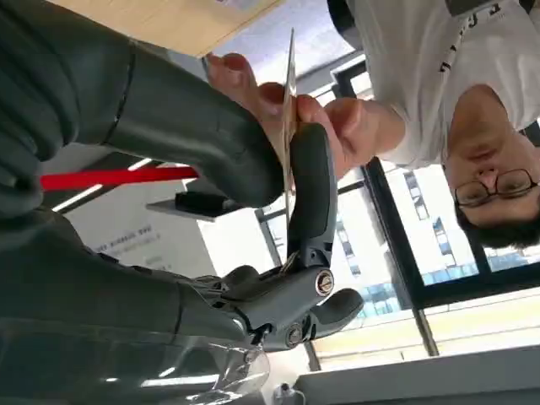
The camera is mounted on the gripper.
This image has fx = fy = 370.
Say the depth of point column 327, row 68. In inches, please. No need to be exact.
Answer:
Around 132 inches.
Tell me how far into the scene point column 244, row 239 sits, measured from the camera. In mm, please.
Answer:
Around 3862 millimetres.
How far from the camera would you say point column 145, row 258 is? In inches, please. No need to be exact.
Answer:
Around 144 inches.
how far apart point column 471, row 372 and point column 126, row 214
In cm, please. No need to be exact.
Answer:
Around 343 centimetres.
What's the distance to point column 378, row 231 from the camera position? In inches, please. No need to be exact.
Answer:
Around 147 inches.
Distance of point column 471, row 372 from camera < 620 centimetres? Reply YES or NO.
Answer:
YES.
